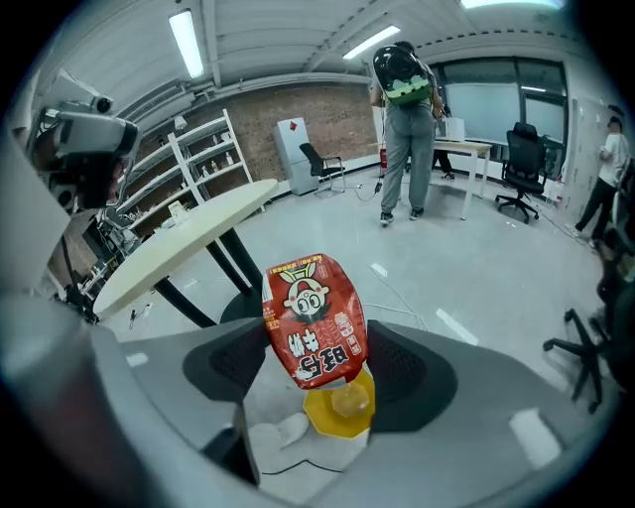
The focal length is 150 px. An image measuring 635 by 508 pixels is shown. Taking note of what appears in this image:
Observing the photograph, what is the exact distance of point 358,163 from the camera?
4.027 m

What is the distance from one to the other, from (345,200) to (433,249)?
60.30 inches

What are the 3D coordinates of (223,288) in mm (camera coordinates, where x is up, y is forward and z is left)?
(-383, 1259, 903)

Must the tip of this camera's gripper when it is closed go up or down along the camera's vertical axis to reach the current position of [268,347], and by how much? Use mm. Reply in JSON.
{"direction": "down", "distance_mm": 525}

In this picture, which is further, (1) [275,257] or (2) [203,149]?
(2) [203,149]

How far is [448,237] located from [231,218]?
5.123ft

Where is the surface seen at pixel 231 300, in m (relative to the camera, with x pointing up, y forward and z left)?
(-0.434, 1.106, 0.724)

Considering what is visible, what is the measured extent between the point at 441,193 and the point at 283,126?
9.579 ft

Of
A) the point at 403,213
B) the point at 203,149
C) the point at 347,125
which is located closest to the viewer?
the point at 403,213

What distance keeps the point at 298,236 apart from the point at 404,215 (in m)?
1.235

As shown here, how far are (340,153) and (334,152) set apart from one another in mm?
193

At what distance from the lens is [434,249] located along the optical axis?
103.3 cm

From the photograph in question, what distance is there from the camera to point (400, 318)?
0.714 metres

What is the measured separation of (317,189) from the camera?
324.0 cm

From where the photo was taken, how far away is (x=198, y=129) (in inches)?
65.50

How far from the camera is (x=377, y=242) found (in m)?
1.281

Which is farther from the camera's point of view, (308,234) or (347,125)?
(347,125)

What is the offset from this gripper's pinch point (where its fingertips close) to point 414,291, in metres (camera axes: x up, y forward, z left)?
(-0.215, 0.710, -0.595)

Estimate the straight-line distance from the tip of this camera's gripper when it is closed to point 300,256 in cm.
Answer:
129.3

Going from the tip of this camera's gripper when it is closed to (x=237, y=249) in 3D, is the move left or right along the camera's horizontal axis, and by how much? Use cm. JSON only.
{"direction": "left", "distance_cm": 34.0}

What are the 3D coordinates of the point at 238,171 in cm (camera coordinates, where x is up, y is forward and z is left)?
(166.0, 280.8, 173.5)

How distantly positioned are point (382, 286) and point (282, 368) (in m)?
0.761

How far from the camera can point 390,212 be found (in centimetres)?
138.6

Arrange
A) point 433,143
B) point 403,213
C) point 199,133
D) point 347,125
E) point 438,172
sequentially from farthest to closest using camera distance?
point 347,125, point 438,172, point 199,133, point 403,213, point 433,143

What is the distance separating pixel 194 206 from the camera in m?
2.246

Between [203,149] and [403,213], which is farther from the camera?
[203,149]

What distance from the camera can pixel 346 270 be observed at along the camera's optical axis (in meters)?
1.109
